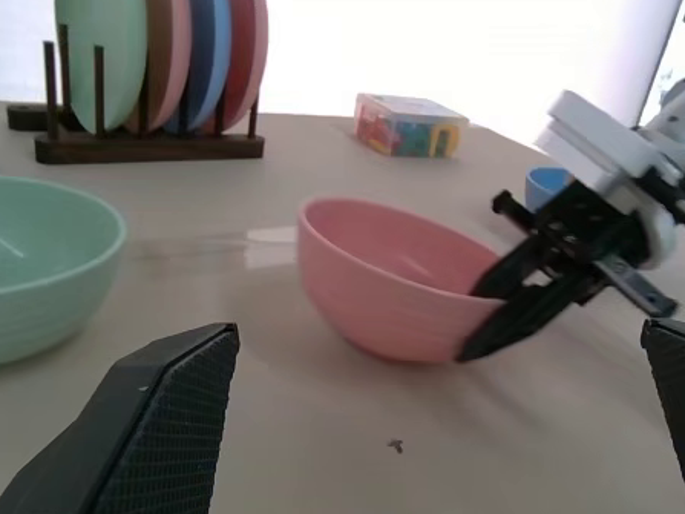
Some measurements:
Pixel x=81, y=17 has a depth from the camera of 57.7 centimetres.
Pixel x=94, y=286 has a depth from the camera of 28.7 centimetres.
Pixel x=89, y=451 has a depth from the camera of 6.4 centimetres.
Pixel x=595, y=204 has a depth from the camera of 29.1 centimetres.
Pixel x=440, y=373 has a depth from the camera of 32.8 centimetres.
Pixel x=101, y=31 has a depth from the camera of 55.5 centimetres.
